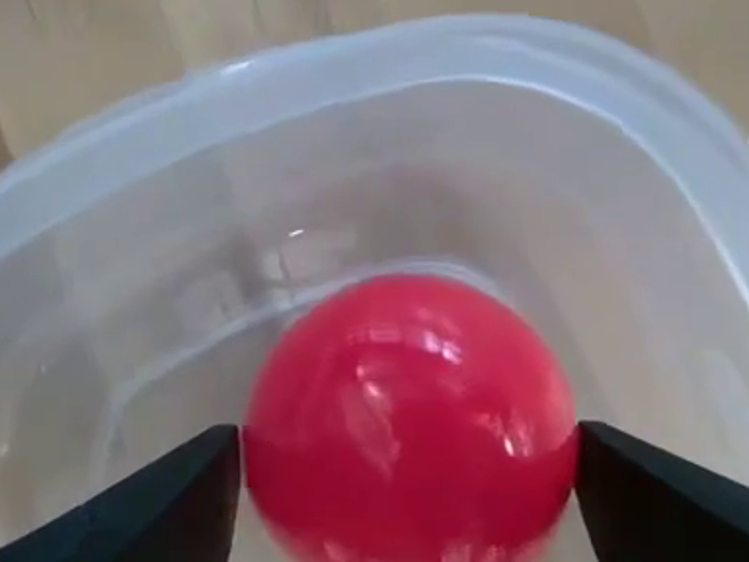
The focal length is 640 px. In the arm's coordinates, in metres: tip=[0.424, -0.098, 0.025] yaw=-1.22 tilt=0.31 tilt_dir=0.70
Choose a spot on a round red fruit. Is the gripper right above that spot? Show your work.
Round red fruit: at (412, 447)
Where the gripper would land: (412, 452)
Error right in the picture: about 0.000 m
Error up in the picture: about 0.005 m
Picture right, in the arm's axes = (cos(yaw), sin(yaw)) = (cos(-1.22), sin(-1.22)) = (0.344, -0.939)
Picture up, in the arm's axes = (-sin(yaw), cos(yaw)) = (0.939, 0.344)
Move = error right * picture right + error up * picture up = 0.000 * (0.344, -0.939) + 0.005 * (0.939, 0.344) = (0.005, 0.002) m
New position = tip + move = (0.424, -0.098) + (0.005, 0.002) = (0.429, -0.096) m
Distance to move = sqrt(0.005^2 + 0.002^2) = 0.005 m
Lined up (within 0.02 m)? 0.005 < 0.02, so yes
